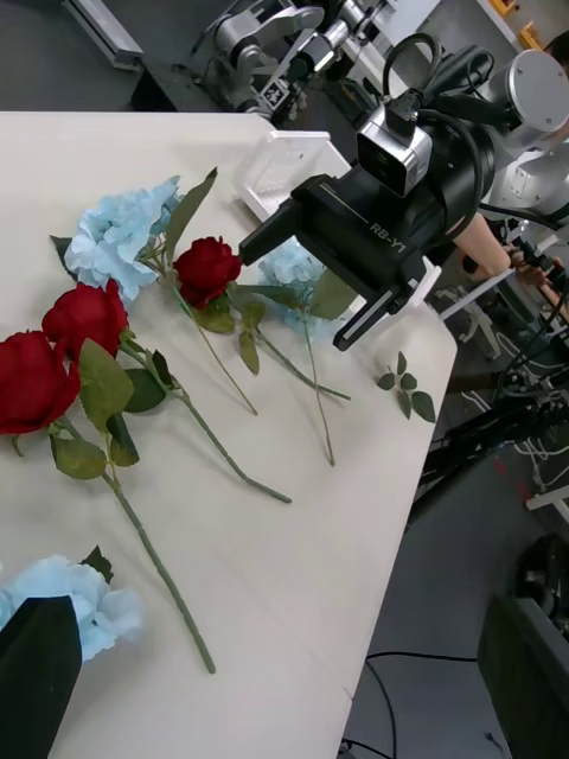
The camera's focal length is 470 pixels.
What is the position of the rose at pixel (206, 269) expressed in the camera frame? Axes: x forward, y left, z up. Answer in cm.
(54.7, 8.9, 13.0)
